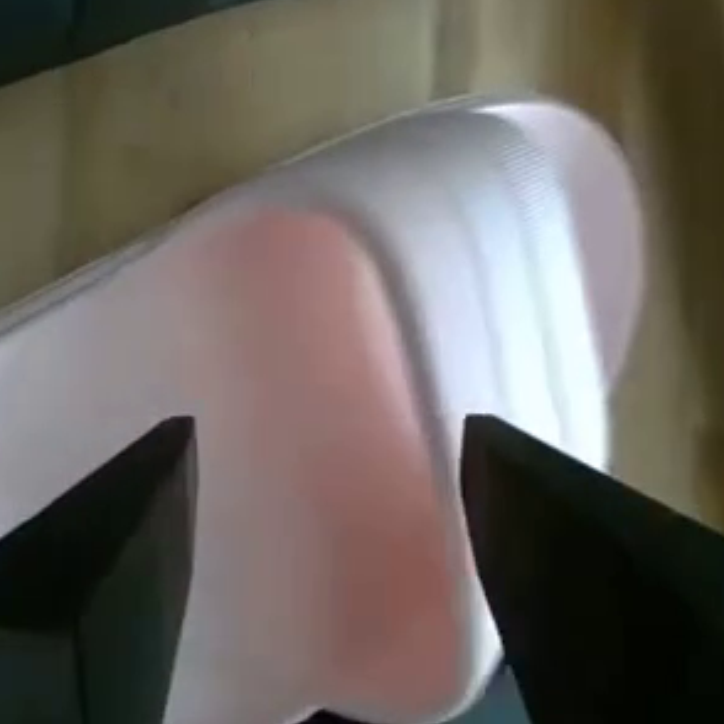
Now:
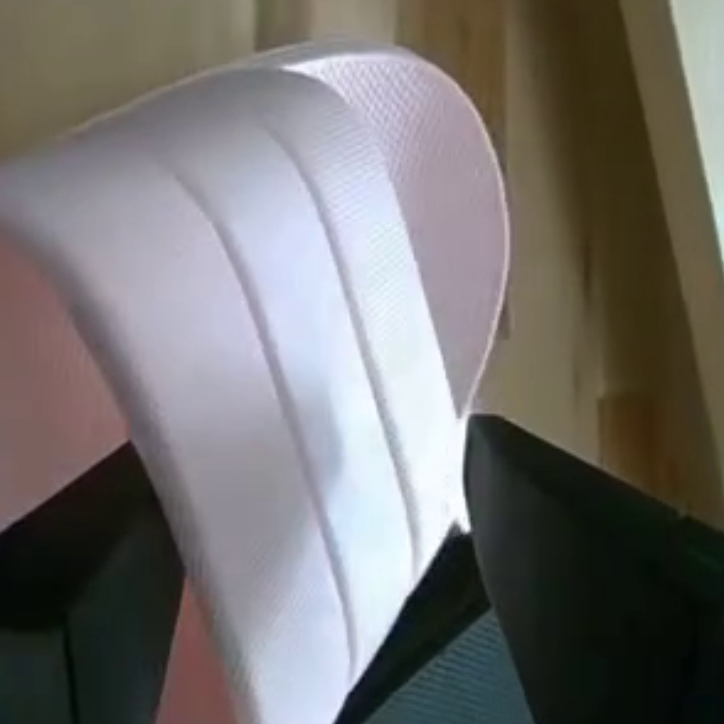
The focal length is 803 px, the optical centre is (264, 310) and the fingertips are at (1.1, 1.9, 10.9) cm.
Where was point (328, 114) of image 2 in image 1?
[525, 146]
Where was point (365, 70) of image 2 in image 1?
[545, 117]
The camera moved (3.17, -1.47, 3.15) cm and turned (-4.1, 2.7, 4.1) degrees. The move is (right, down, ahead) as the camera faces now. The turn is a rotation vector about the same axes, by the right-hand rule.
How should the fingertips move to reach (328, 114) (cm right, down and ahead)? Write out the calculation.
Same point in image 1: (525, 146)
Lens distortion: small
With the camera's turn undone = (525, 146) rotated by (4.1, -2.7, -4.1) degrees = (474, 71)
Shift in x = 474 - 328 = 146 px
Pixels from centre = 474 - 264 = 210 px
Depth = (focal length * move right - pixels from centre * move ahead) / shift = (803 * 3.17 - 210 * 3.15) / 146 = (2545.51 - 661.5) / 146 = 1884.01 / 146 = 12.9 cm
Right of the camera = (x - centre x) * depth / focal length = (328 - 264) * 12.9 / 803 = 1.0 cm
Down from the camera = (y - centre y) * depth / focal length = (114 - 310) * 12.9 / 803 = -3.1 cm
From the fingertips = (right, down, depth) - fingertips = (1.0, -3.1, 12.9) - (1.1, 1.9, 10.9) = (-0.1, -5.0, 2.0) cm
If I closed now, would that point be between the fingertips? no
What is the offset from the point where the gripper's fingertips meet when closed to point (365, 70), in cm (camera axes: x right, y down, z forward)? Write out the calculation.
Same point in image 1: (545, 117)
Lens distortion: small
With the camera's turn undone = (545, 117) rotated by (4.1, -2.7, -4.1) degrees = (492, 40)
Shift in x = 492 - 365 = 127 px
Pixels from centre = 492 - 264 = 228 px
Depth = (focal length * move right - pixels from centre * move ahead) / shift = (803 * 3.17 - 228 * 3.15) / 127 = (2545.51 - 718.2) / 127 = 1827.31 / 127 = 14.4 cm
Right of the camera = (x - centre x) * depth / focal length = (365 - 264) * 14.4 / 803 = 1.8 cm
Down from the camera = (y - centre y) * depth / focal length = (70 - 310) * 14.4 / 803 = -4.3 cm
From the fingertips = (right, down, depth) - fingertips = (1.8, -4.3, 14.4) - (1.1, 1.9, 10.9) = (0.7, -6.2, 3.5) cm
If I closed now, would that point be between the fingertips? no
